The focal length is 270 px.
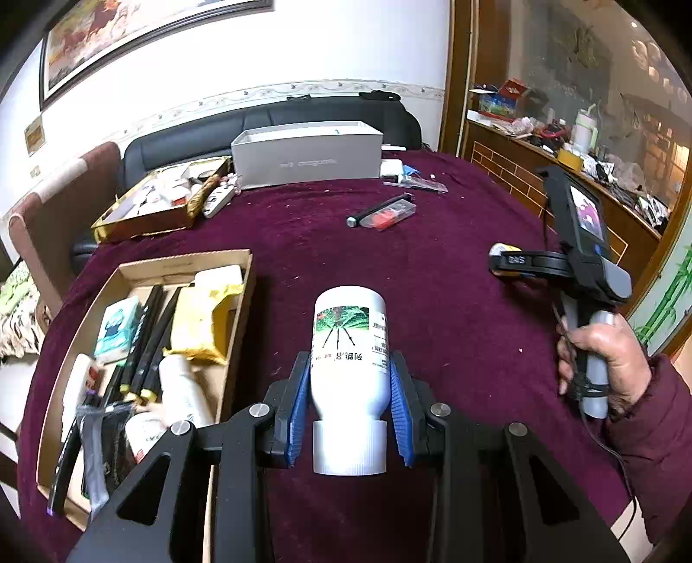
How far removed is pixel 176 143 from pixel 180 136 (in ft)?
0.143

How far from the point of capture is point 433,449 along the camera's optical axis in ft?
0.210

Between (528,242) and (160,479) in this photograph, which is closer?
(160,479)

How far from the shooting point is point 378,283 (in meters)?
0.286

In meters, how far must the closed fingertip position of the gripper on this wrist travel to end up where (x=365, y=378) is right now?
0.039

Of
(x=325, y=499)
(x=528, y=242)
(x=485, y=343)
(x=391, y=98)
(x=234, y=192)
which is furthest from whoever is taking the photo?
(x=391, y=98)

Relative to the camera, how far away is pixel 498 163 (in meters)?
0.992

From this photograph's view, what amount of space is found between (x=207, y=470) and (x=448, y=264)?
0.319 metres

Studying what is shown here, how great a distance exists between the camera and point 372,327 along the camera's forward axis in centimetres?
10.5

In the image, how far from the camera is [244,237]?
0.348 meters

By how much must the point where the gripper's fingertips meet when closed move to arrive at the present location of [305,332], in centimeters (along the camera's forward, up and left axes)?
(10.8, -0.1, 3.8)

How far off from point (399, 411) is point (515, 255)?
206 mm

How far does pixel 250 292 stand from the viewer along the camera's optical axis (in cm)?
25.4

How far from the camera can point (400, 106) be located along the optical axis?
4.216ft

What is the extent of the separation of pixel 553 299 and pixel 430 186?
316mm

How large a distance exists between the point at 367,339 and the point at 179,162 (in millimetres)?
1564

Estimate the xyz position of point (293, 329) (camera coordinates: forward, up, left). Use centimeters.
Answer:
(24.0, -3.3, 4.9)

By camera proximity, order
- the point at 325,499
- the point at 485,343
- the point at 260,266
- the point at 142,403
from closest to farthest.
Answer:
the point at 325,499
the point at 142,403
the point at 485,343
the point at 260,266

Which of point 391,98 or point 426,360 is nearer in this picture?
point 426,360

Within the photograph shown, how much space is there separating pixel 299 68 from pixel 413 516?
5.996 feet

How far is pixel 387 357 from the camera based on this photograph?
0.341ft

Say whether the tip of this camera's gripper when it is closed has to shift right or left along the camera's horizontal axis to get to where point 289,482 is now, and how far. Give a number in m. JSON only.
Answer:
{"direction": "left", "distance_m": 0.039}

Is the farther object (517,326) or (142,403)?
(517,326)

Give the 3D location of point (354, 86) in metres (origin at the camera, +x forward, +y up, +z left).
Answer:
(1.293, 1.289, -0.044)

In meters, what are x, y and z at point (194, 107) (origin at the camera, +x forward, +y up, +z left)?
(1.120, 1.130, 0.927)

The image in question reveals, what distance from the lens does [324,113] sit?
1.227m

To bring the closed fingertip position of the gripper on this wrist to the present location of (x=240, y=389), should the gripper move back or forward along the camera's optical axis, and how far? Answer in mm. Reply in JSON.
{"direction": "forward", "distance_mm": 64}
